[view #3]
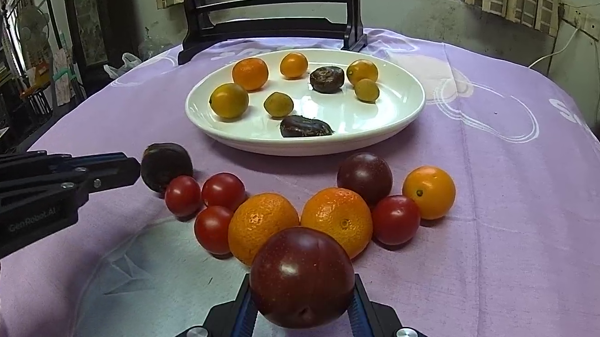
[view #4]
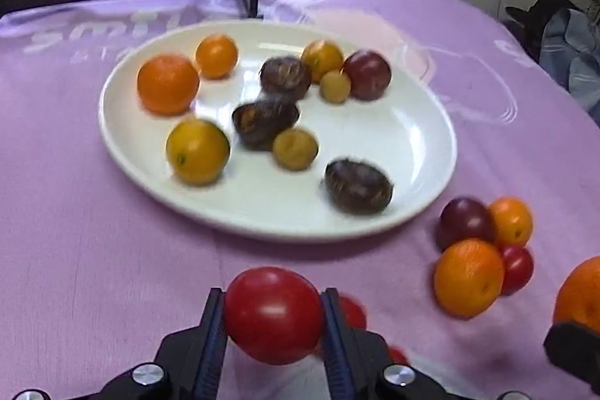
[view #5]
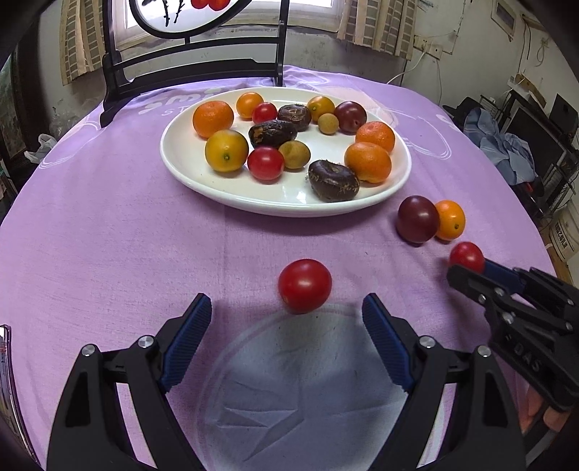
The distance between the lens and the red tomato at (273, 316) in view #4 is 0.103 m.
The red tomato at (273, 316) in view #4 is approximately 0.028 m in width.
